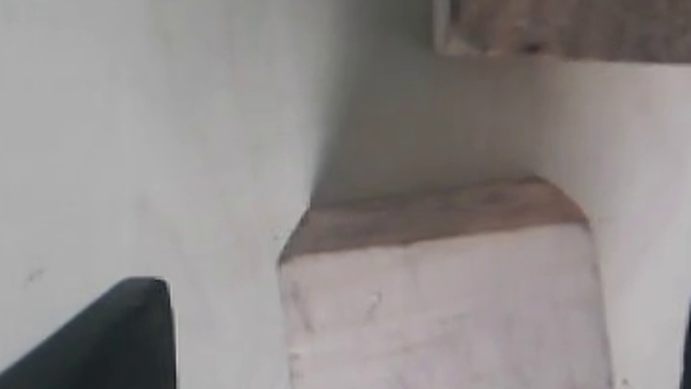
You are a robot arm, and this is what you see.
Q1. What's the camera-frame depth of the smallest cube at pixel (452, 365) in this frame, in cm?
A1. 10.5 centimeters

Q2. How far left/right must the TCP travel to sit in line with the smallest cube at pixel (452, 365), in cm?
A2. 0.3 centimeters to the right

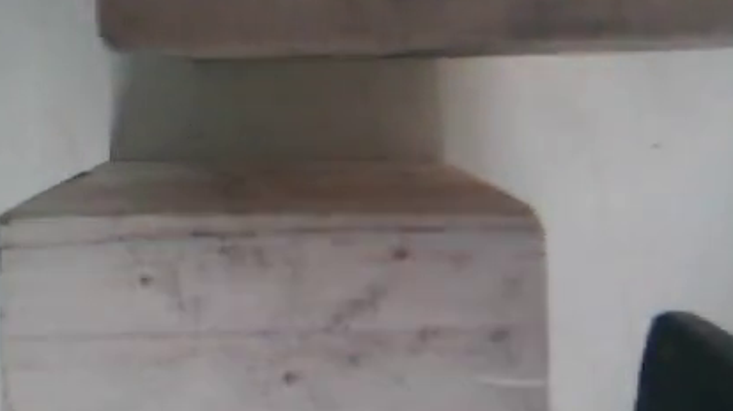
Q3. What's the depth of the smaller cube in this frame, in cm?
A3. 8.8 centimeters

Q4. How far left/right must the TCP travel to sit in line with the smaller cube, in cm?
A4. 0.3 centimeters to the left

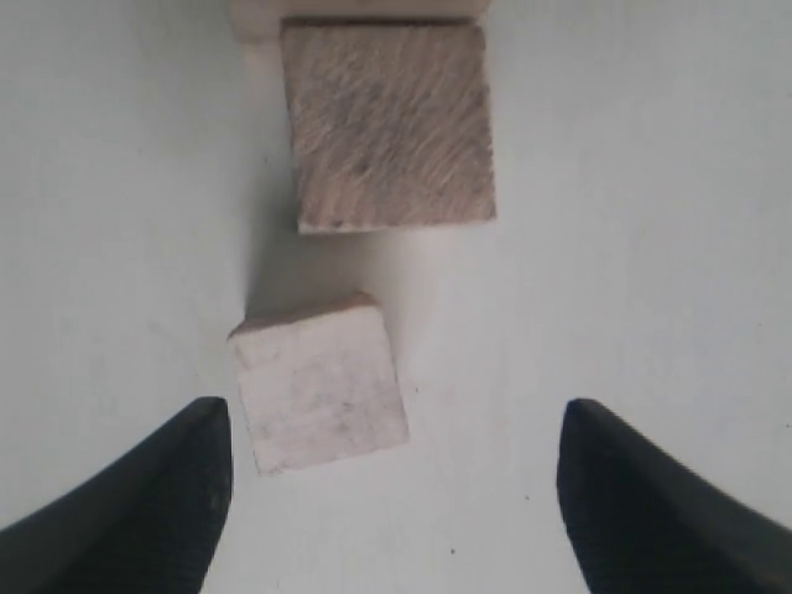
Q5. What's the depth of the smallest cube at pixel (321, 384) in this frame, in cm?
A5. 14.3 centimeters

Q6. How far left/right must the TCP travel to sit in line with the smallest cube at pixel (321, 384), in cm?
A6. 1.6 centimeters to the left

